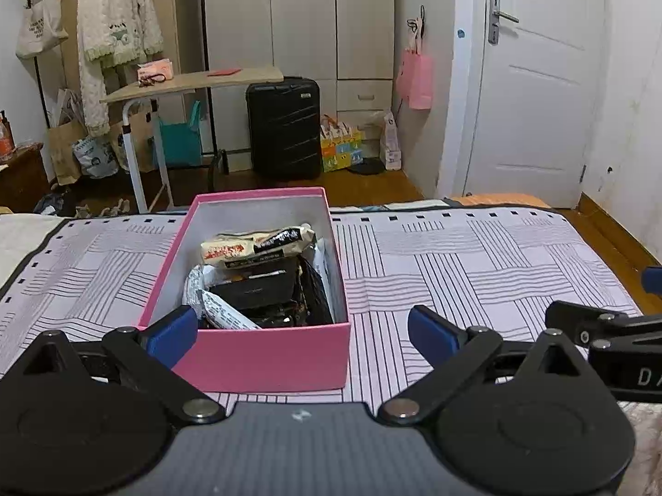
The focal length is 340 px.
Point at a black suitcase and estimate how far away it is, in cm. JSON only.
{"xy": [284, 127], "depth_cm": 165.8}
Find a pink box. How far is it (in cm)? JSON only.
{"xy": [267, 359], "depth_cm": 31.1}
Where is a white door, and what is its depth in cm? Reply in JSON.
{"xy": [538, 74], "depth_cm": 117.4}
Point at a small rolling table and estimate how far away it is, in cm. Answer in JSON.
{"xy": [194, 83], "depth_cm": 96.0}
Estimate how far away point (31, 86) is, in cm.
133.3
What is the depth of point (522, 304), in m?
0.418
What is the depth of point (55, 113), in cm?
150.7
